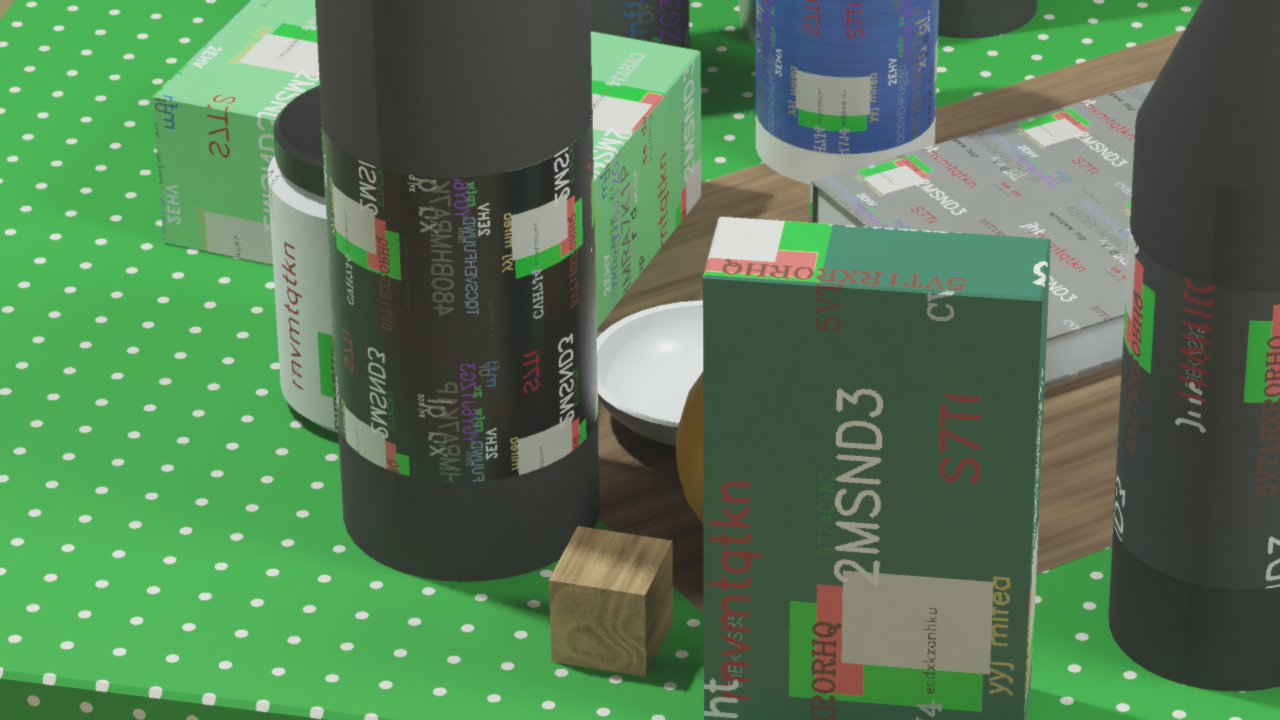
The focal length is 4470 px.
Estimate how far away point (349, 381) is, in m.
1.48
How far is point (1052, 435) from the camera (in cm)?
156.6
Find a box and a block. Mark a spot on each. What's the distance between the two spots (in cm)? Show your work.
Box: at (871, 471), depth ≈ 136.1 cm
Block: at (611, 601), depth ≈ 143.4 cm
Offset across the image ≈ 9.1 cm
Depth offset = 143.4 − 136.1 = 7.3 cm
Straight-line distance = √(offset across the image² + depth offset²) = √(9.1² + 7.3²) = 11.7 cm
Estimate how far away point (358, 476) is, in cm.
149.3
